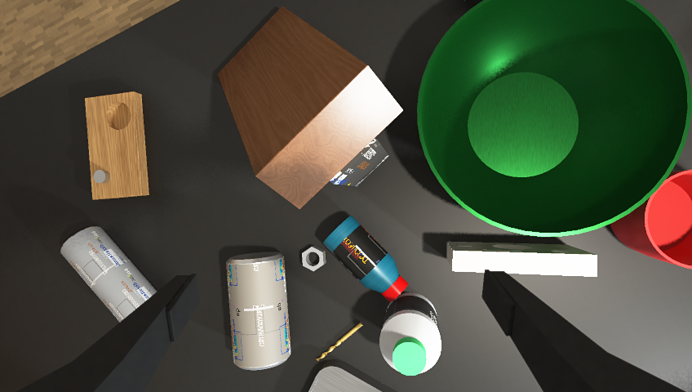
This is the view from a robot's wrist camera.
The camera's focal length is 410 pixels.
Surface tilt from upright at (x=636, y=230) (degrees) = 1°
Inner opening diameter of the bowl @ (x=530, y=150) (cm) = 22.2 centimeters
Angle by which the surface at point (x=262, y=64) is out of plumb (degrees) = 45°
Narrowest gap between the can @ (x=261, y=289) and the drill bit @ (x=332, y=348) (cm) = 3.4 centimeters
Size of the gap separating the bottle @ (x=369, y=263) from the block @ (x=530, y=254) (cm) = 5.1 centimeters
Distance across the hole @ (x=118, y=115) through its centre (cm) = 3.6 centimeters
